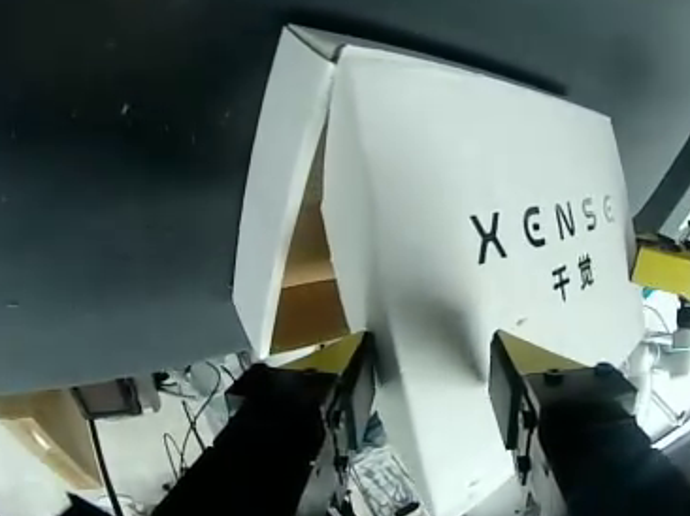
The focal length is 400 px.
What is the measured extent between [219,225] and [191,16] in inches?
3.56

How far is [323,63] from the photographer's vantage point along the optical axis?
10.0 cm

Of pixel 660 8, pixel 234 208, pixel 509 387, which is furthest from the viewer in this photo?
pixel 660 8

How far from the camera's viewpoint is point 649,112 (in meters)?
0.30

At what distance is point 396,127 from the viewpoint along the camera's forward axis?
0.342 feet

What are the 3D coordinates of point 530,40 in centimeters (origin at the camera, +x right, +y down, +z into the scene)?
(9.4, -11.4, 16.8)

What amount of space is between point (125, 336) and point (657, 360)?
4.951 feet

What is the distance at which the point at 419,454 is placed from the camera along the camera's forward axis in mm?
107

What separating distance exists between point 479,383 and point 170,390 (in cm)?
120.8

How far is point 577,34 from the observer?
0.584ft

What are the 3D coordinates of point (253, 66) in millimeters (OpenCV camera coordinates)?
(-35, -64, 125)

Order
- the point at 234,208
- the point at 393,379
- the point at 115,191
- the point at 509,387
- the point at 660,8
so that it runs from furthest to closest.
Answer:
the point at 660,8, the point at 234,208, the point at 115,191, the point at 393,379, the point at 509,387

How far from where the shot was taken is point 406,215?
0.10m

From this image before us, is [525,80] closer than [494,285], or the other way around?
[494,285]

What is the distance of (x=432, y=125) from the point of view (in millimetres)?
109

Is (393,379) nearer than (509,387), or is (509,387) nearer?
(509,387)

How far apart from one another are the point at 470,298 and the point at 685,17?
0.36 m

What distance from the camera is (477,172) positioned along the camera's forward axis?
11.9 cm

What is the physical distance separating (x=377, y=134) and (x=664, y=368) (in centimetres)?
147.3

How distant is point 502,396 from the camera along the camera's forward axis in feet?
0.31

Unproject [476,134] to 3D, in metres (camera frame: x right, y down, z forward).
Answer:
(0.042, -0.040, 0.118)

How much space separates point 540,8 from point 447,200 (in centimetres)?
13.4

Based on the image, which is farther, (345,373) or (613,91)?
(613,91)
